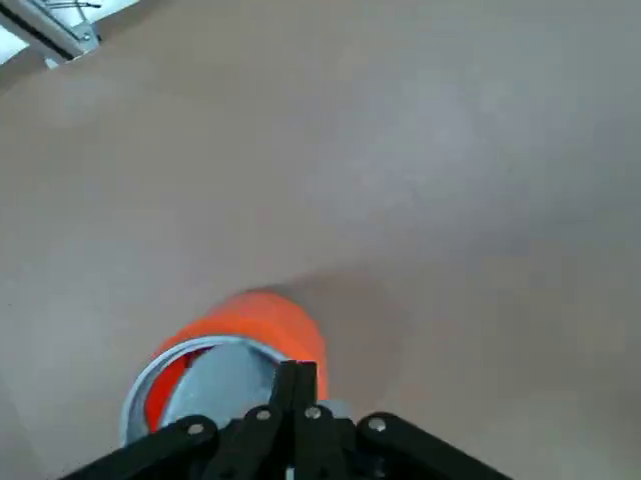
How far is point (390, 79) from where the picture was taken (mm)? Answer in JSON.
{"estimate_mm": 519}
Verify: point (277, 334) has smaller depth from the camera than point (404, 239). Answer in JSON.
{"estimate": true}
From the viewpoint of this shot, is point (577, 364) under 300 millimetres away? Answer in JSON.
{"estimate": false}
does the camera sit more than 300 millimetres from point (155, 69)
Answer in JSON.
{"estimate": true}
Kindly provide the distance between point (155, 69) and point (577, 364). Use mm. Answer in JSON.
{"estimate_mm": 700}
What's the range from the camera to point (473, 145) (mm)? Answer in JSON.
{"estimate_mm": 522}
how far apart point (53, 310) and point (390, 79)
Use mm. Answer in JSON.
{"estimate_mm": 551}
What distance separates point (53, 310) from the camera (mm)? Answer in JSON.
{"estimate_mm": 520}
